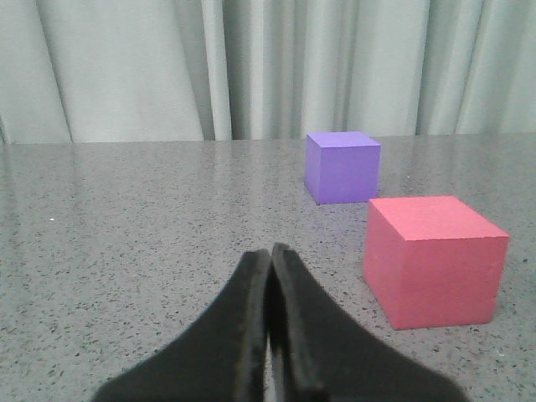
1. Keeping the pink-red cube near (434, 261) where it is, which way must the purple cube near (341, 159) be moved to reach it, right or left?
(a) right
(b) left
a
2. To drag the purple cube near (341, 159) across to the pink-red cube near (434, 261), does it go up or down in the image?
(a) down
(b) up
a
3. The purple cube near (341, 159) is staying where it is; to get the pink-red cube near (434, 261) there, must it go farther from the camera or closer to it?
(a) closer
(b) farther
b
4. Is the purple cube near (341, 159) less wide than 10 centimeters?
(a) No
(b) Yes
b
5. Compared with 14 centimeters, is the pink-red cube near (434, 261) narrower?
(a) No
(b) Yes
b
